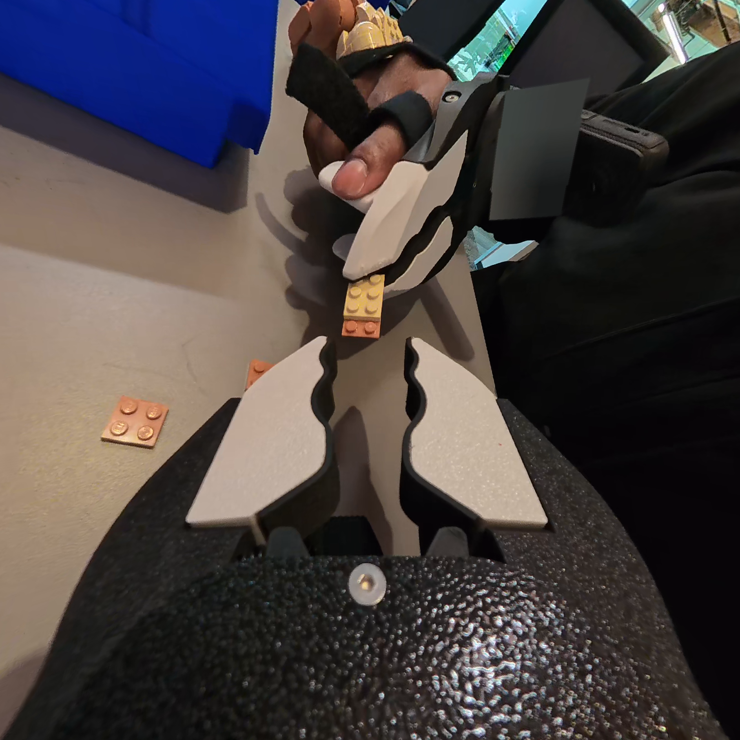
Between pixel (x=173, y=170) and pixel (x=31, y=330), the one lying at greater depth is pixel (x=173, y=170).
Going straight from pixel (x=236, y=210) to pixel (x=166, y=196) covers 3.6 cm.
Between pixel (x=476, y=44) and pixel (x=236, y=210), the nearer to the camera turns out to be pixel (x=236, y=210).
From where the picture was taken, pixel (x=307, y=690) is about 3.9 cm away.
